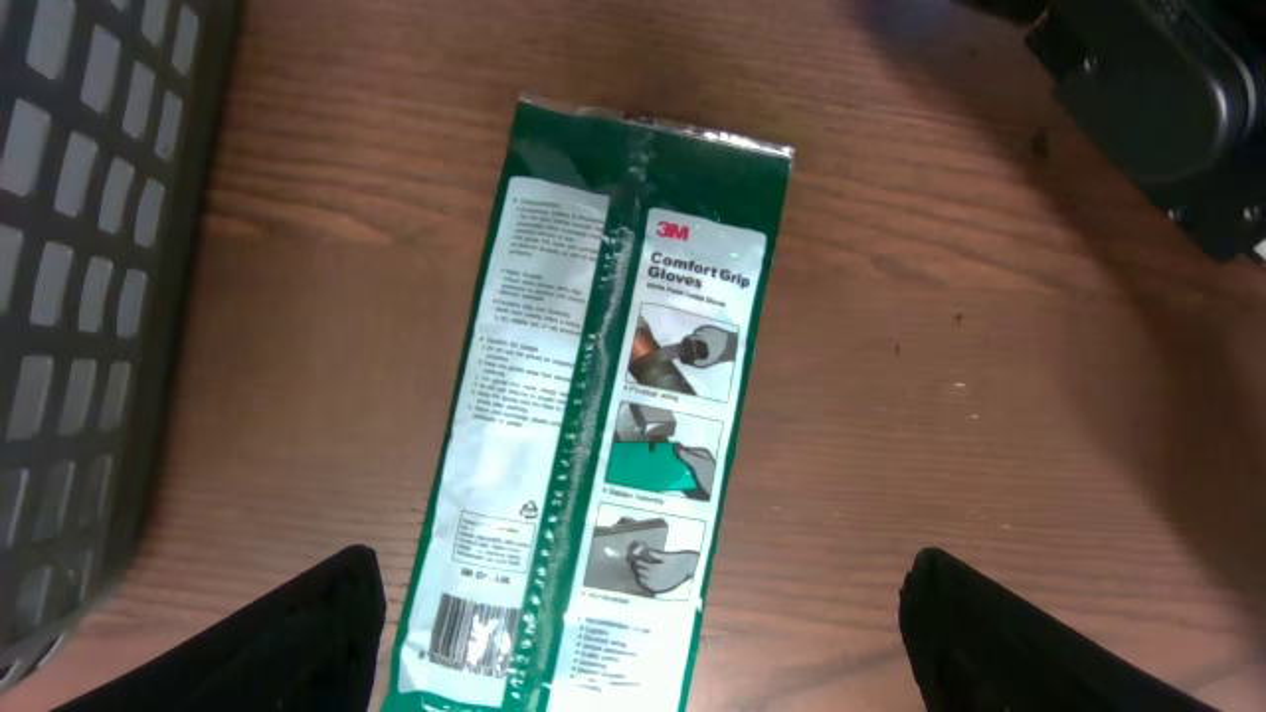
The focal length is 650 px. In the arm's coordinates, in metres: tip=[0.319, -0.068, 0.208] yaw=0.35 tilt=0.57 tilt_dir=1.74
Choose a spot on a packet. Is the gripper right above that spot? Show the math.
Packet: pixel (550, 623)
Spot straight below the gripper: (584, 472)
Offset right in the image ≈ -0.014 m
Offset up in the image ≈ -0.071 m
Image right, in the arm's axes = (cos(yaw), sin(yaw)) = (cos(0.35), sin(0.35)) = (0.939, 0.343)
Image up, in the arm's axes = (-sin(yaw), cos(yaw)) = (-0.343, 0.939)
Move = offset right * image right + offset up * image up = -0.014 * (0.939, 0.343) + (-0.071) * (-0.343, 0.939) = (0.011, -0.071) m
New position = tip + move = (0.319, -0.068) + (0.011, -0.071) = (0.330, -0.139) m
Length of the move = sqrt(0.011^2 + (-0.071)^2) = 0.072 m
Lined up (within 0.02 m)? 0.072 >= 0.02, so no
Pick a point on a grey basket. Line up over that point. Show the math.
Grey basket: pixel (111, 62)
Spot straight below the gripper: (584, 472)
Offset right in the image ≈ -0.167 m
Offset up in the image ≈ 0.143 m
Image right, in the arm's axes = (cos(yaw), sin(yaw)) = (cos(0.35), sin(0.35)) = (0.939, 0.343)
Image up, in the arm's axes = (-sin(yaw), cos(yaw)) = (-0.343, 0.939)
Move = offset right * image right + offset up * image up = -0.167 * (0.939, 0.343) + 0.143 * (-0.343, 0.939) = (-0.206, 0.077) m
New position = tip + move = (0.319, -0.068) + (-0.206, 0.077) = (0.113, 0.009) m
Length of the move = sqrt((-0.206)^2 + 0.077^2) = 0.220 m
Lined up to begin with (within 0.02 m)? 0.220 >= 0.02, so no
